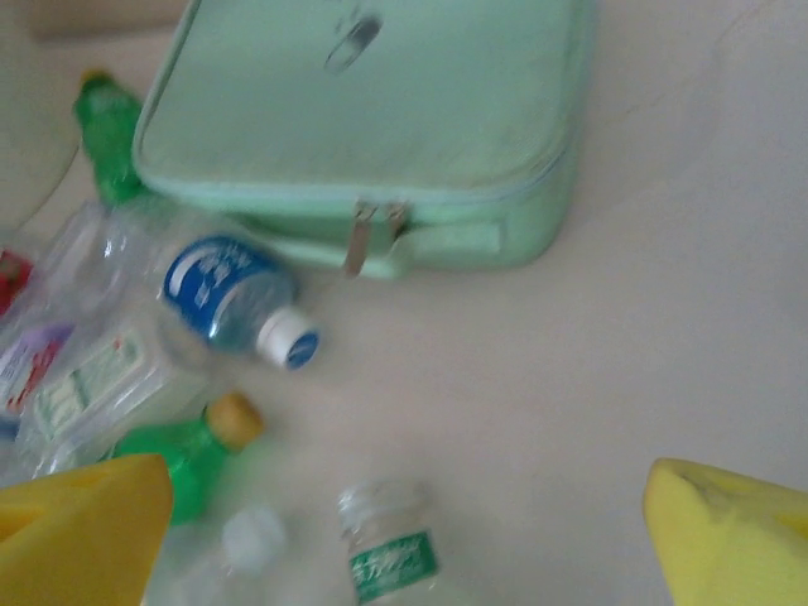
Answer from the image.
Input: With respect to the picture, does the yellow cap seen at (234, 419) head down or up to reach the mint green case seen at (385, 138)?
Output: up
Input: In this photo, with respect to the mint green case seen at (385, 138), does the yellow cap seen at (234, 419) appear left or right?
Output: left
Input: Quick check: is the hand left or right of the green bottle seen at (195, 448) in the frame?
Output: right
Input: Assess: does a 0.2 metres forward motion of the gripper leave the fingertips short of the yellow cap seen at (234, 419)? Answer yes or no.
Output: no
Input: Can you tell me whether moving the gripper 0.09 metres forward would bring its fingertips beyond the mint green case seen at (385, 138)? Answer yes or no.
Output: no
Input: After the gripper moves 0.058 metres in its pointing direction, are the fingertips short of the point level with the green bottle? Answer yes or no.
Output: yes
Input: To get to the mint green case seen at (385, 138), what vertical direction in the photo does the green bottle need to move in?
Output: up
